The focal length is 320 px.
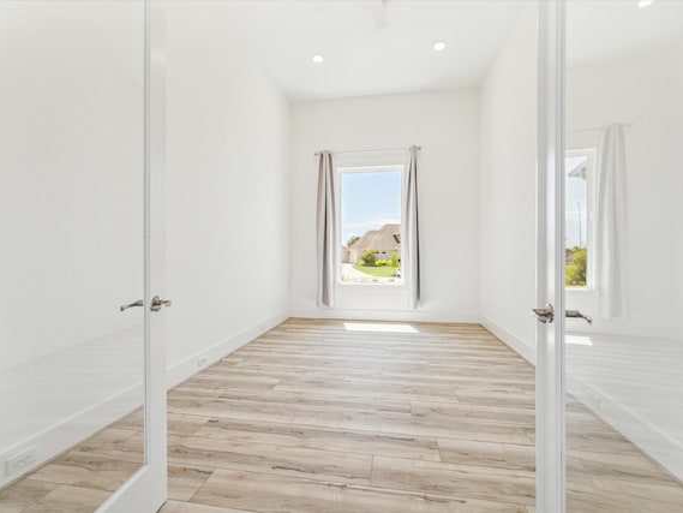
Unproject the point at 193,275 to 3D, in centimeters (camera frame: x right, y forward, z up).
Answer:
(-119, 259, -15)

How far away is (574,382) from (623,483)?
263 mm

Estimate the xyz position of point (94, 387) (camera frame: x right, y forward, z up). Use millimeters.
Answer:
(-835, 1088, -442)

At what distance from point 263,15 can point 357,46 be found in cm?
106

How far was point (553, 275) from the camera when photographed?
1.02 meters

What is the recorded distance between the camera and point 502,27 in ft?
10.9

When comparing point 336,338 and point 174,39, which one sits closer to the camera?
point 174,39

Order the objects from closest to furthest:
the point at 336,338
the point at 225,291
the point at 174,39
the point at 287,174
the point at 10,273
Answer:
1. the point at 10,273
2. the point at 174,39
3. the point at 225,291
4. the point at 336,338
5. the point at 287,174

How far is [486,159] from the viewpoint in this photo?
4.20 metres

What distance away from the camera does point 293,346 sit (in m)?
3.44

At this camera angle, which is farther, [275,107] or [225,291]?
[275,107]

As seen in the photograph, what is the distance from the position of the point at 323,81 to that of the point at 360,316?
3.37m

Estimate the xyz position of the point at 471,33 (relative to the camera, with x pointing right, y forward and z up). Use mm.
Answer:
(1384, 3407, 2381)

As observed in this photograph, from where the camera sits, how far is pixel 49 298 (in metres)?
1.02

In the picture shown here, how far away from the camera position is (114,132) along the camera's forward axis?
1.18 m

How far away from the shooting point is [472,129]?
456 centimetres

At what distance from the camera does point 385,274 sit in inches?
196

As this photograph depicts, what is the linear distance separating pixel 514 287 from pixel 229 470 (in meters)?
2.97

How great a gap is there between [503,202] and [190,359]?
3.47 meters

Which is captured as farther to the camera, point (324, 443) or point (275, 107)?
point (275, 107)

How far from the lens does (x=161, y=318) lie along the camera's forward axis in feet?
4.10

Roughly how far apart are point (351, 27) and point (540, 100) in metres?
2.94

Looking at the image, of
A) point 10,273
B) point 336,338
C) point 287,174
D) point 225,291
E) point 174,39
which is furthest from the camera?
point 287,174
